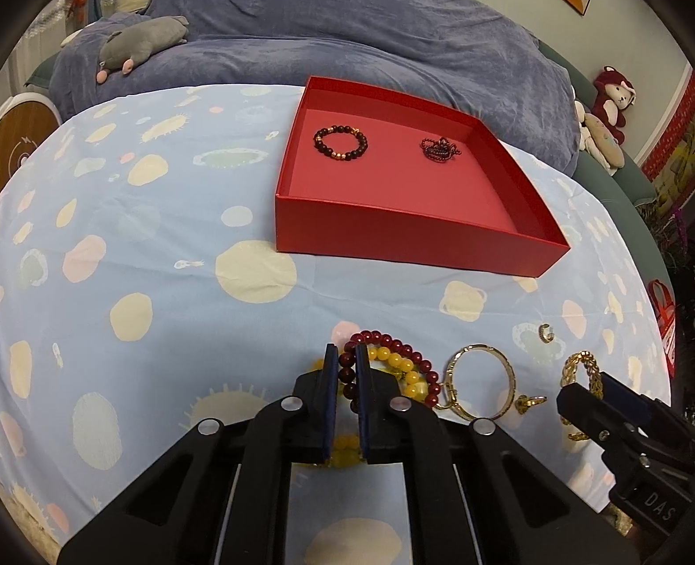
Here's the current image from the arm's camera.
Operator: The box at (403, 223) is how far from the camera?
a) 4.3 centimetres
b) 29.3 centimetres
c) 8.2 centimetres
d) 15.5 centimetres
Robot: d
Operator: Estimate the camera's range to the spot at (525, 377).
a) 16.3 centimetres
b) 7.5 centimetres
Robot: a
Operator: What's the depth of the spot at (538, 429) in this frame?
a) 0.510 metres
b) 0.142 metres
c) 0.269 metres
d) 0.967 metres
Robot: b
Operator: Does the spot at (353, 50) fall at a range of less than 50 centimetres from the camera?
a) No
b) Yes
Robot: a
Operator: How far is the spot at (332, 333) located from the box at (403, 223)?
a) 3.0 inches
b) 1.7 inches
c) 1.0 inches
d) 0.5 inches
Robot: a
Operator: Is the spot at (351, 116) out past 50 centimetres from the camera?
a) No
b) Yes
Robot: a
